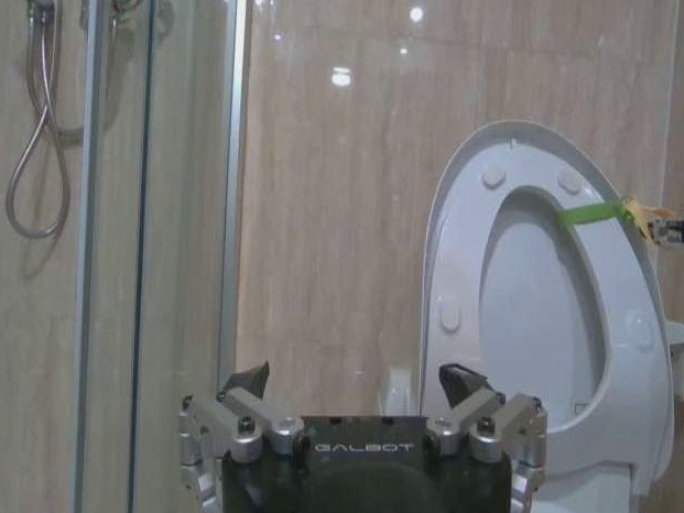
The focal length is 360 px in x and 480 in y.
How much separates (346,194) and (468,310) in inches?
16.50

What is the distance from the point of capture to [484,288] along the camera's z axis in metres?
0.633

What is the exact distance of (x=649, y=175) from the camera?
910 millimetres

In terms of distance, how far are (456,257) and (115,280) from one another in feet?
1.632

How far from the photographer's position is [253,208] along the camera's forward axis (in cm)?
88.7

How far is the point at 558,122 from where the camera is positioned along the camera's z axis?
0.912 meters

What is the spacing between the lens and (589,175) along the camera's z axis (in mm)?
642

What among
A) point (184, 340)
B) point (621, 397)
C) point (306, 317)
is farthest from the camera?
point (306, 317)

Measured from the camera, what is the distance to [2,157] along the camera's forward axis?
88.9 centimetres

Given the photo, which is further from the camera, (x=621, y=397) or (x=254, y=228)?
(x=254, y=228)

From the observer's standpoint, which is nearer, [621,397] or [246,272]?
[621,397]

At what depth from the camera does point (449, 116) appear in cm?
90.9

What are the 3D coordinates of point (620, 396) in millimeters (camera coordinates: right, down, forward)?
(426, 161, 543)

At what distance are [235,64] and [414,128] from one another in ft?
1.477

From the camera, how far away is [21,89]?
2.939 ft

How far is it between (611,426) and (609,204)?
276mm

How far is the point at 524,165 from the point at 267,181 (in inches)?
22.62

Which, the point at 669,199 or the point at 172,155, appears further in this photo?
the point at 669,199

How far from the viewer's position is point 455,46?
91.1cm

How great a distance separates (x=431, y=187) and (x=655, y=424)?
0.547m

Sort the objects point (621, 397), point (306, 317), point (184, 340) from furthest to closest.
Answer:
1. point (306, 317)
2. point (184, 340)
3. point (621, 397)

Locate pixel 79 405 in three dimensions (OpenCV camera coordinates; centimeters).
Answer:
(-28.8, 12.3, 38.5)

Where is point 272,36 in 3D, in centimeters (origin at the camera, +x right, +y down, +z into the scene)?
(-17.9, -41.9, 90.9)
